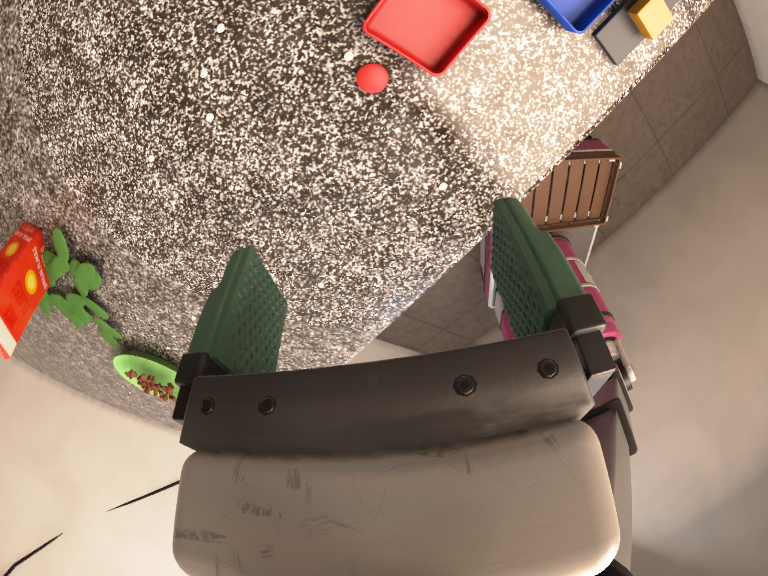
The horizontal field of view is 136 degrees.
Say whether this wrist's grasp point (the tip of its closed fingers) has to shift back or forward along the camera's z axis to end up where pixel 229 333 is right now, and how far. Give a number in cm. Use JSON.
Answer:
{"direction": "back", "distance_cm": 3.4}

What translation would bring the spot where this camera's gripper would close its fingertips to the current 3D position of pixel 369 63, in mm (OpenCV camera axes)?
(-11, -207, 133)

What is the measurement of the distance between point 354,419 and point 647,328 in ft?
5.871

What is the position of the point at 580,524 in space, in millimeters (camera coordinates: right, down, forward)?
(33, 40, 37)

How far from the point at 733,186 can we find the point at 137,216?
2.276 m

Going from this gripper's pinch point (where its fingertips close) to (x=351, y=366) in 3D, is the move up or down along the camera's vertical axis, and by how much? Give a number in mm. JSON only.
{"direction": "down", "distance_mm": 30}

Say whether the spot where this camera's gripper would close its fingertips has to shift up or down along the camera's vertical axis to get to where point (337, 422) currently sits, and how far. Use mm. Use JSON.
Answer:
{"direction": "down", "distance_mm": 40}

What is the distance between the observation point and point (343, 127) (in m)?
0.319

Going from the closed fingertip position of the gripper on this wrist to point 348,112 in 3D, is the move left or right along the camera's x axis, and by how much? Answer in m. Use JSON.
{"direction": "left", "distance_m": 0.035}

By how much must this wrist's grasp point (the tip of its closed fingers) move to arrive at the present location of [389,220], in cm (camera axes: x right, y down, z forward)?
(1.0, -7.5, 28.5)

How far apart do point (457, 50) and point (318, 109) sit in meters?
0.155

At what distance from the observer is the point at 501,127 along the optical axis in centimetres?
32.0

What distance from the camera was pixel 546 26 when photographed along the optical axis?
0.227 metres

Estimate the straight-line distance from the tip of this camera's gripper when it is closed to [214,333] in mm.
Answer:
69

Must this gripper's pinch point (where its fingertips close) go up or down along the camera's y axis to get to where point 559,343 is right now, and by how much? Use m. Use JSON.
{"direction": "down", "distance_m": 0.025}

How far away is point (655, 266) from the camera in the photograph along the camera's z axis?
1284 millimetres

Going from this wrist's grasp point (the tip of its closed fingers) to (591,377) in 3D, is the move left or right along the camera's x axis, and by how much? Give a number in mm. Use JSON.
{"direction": "right", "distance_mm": 51}

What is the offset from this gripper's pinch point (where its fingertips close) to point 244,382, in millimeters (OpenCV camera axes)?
(-31, 36, -60)

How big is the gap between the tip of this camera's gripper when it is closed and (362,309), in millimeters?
423

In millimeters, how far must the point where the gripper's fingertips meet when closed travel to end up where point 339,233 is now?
308
